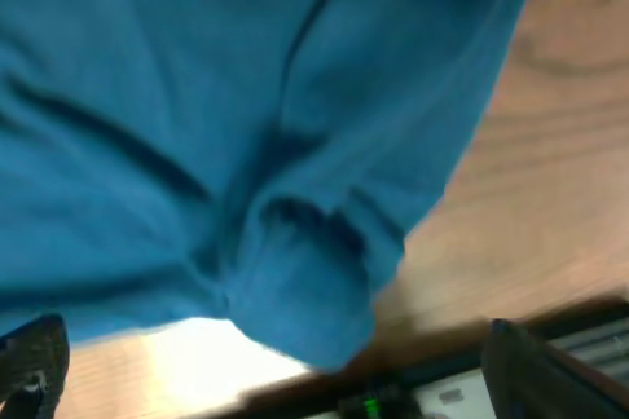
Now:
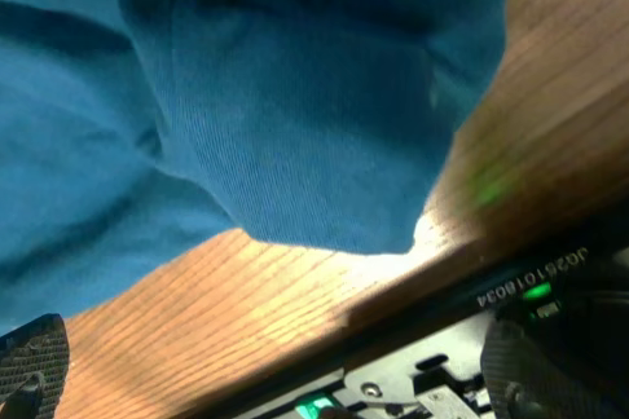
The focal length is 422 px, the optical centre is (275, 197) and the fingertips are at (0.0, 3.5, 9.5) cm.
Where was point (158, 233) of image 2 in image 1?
[155, 308]
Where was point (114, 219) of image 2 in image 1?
[124, 289]
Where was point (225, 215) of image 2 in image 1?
[213, 309]
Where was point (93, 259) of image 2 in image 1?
[92, 311]
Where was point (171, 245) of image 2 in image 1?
[159, 318]
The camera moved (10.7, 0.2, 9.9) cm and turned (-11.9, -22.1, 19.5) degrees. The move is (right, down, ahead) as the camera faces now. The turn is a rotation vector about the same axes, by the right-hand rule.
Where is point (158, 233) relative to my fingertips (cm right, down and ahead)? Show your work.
Match in image 1: (155, 308)
Lens distortion: small
Without the rotation = (155, 308) rotated by (11.9, 22.1, -19.5) degrees = (347, 222)
Shift in x = 347 - 158 = 189 px
Pixels from centre = 347 - 275 = 72 px
Depth = (focal length * move right - pixels from centre * move ahead) / shift = (422 * 10.7 - 72 * 9.9) / 189 = (4515.4 - 712.8) / 189 = 3802.6 / 189 = 20.1 cm
Right of the camera = (x - centre x) * depth / focal length = (158 - 275) * 20.1 / 422 = -5.6 cm
Down from the camera = (y - centre y) * depth / focal length = (233 - 197) * 20.1 / 422 = 1.7 cm
Offset = (right, down, depth) - fingertips = (-5.6, 1.7, 20.1) - (0.0, 3.5, 9.5) = (-5.6, -1.8, 10.6) cm
Between the fingers? no
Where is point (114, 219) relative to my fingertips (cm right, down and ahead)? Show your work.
Match in image 1: (124, 289)
Lens distortion: small
Without the rotation = (124, 289) rotated by (11.9, 22.1, -19.5) degrees = (314, 213)
Shift in x = 314 - 114 = 200 px
Pixels from centre = 314 - 275 = 39 px
Depth = (focal length * move right - pixels from centre * move ahead) / shift = (422 * 10.7 - 39 * 9.9) / 200 = (4515.4 - 386.1) / 200 = 4129.3 / 200 = 20.6 cm
Right of the camera = (x - centre x) * depth / focal length = (114 - 275) * 20.6 / 422 = -7.9 cm
Down from the camera = (y - centre y) * depth / focal length = (219 - 197) * 20.6 / 422 = 1.1 cm
Offset = (right, down, depth) - fingertips = (-7.9, 1.1, 20.6) - (0.0, 3.5, 9.5) = (-7.9, -2.4, 11.1) cm
Between the fingers? no
